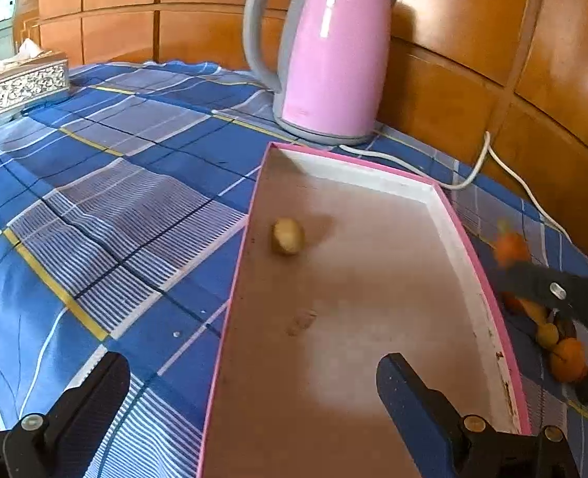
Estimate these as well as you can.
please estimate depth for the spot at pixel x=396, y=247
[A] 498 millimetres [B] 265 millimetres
[B]
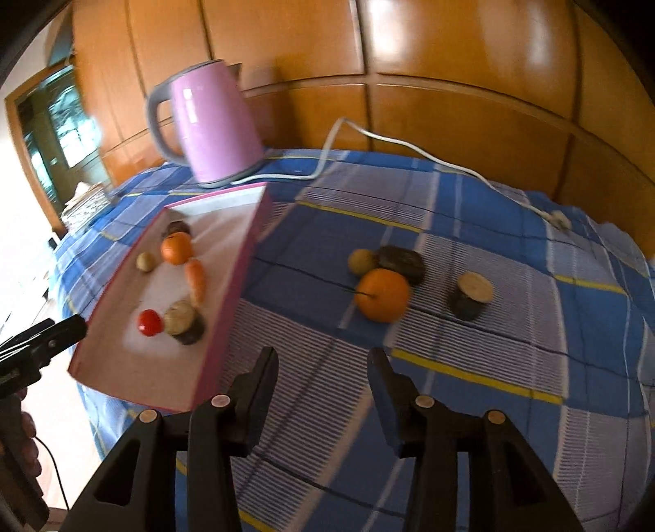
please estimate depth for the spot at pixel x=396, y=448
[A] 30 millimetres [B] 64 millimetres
[B]
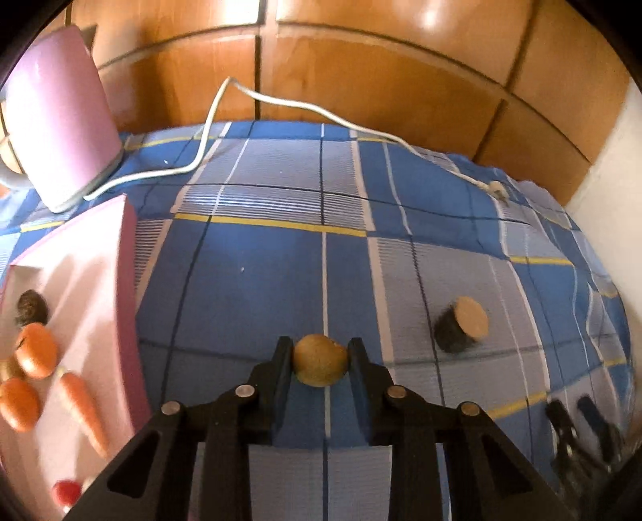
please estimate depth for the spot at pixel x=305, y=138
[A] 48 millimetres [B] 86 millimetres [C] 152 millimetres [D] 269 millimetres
[D]
